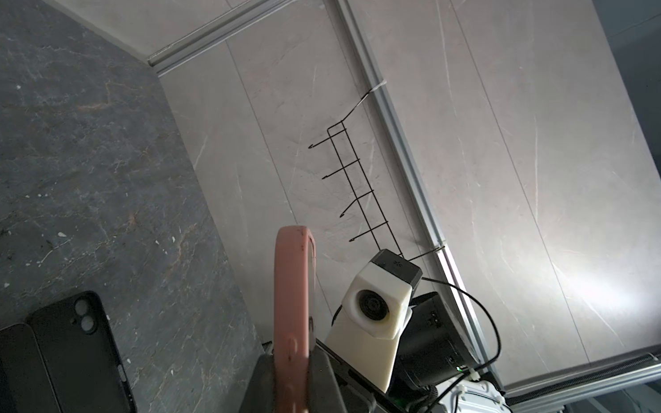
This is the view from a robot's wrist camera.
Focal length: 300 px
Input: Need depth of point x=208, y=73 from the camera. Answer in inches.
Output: 28.5 inches
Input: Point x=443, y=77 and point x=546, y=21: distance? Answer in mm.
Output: 222 millimeters
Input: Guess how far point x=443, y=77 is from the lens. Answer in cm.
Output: 70.5 centimeters
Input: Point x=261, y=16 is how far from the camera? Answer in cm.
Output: 70.3 centimeters
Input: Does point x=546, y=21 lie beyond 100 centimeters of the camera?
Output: No
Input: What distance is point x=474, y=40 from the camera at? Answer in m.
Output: 0.698 meters
